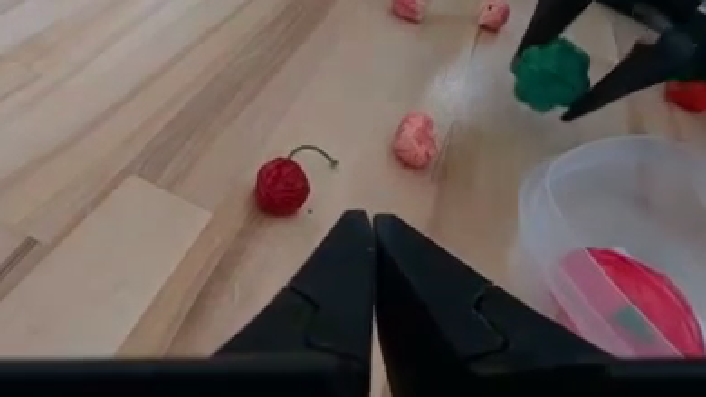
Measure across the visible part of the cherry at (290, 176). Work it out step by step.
True size ~ 2.3 cm
Opposite edges: (273, 159), (308, 194)
Size in the image = sqrt((308 - 273)**2 + (194 - 159)**2) = 49 px
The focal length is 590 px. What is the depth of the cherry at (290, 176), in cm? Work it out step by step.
Depth = focal length * true size / size in the image = 590 * 2.3 / 49 = 27.7 cm
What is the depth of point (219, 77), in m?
0.340
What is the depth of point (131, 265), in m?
0.232
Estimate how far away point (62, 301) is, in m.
0.211
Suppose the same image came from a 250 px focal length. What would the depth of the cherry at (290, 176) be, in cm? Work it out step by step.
Depth = focal length * true size / size in the image = 250 * 2.3 / 49 = 11.7 cm
